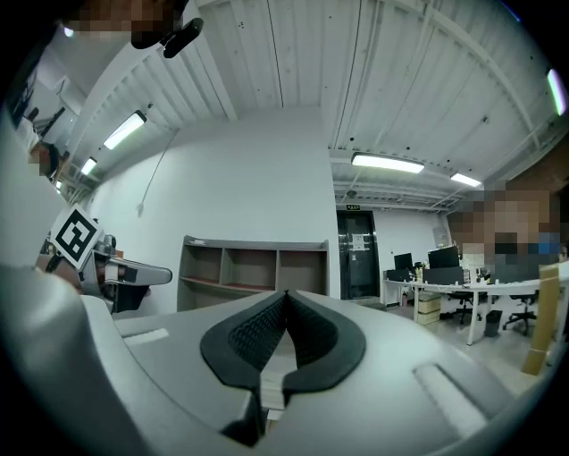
Q1. What distance separates the spot at pixel (378, 173) from the camera?
A1. Somewhere near 223.7 cm.

Q2. Which is closest to the camera between the spot at pixel (280, 133) and the spot at pixel (381, 283)?
A2. The spot at pixel (280, 133) is closest.

Q3. From where this photo was taken, how far away is the spot at pixel (208, 240)?
A3. I'd estimate 85.4 cm.

Q4. Give the 3D distance separating the spot at pixel (280, 133) and the spot at pixel (179, 125).
A4. Straight line: 165.2 cm.

Q5. Distance from the spot at pixel (381, 283) to the spot at pixel (236, 228)?
A5. Around 382.6 cm.

Q6. how far is the spot at pixel (208, 240) from the spot at pixel (287, 227) in real life
A6. That's roughly 54.3 cm.

